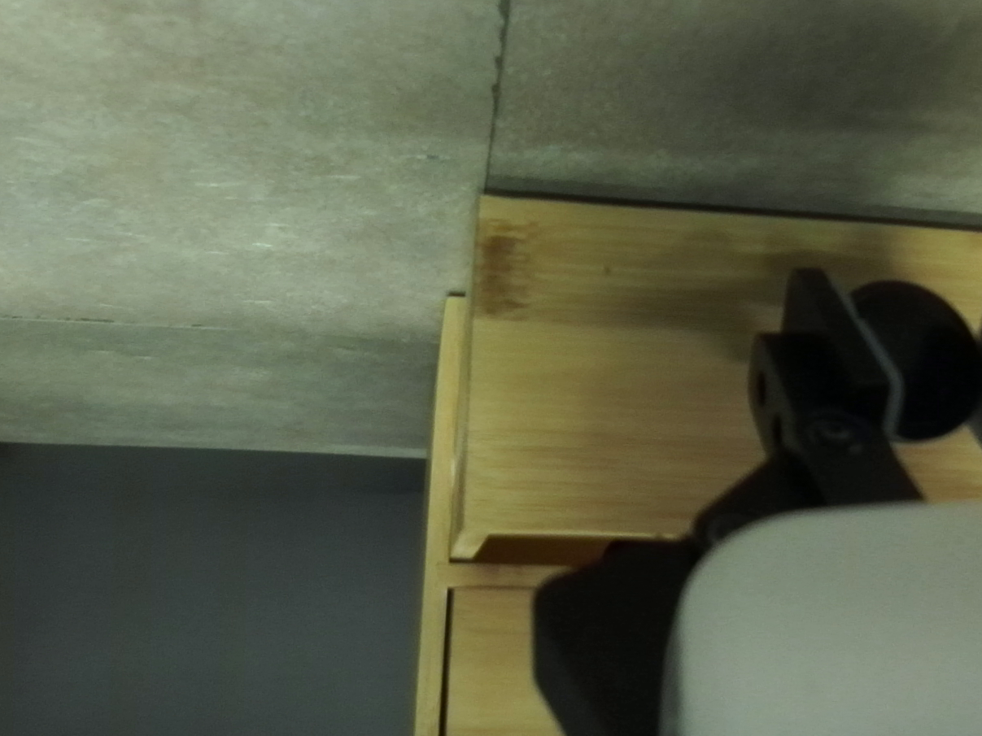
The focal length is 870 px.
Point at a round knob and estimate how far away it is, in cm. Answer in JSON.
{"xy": [931, 376], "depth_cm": 15.6}
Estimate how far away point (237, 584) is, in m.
0.598
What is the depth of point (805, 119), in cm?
16.7
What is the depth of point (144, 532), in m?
0.595
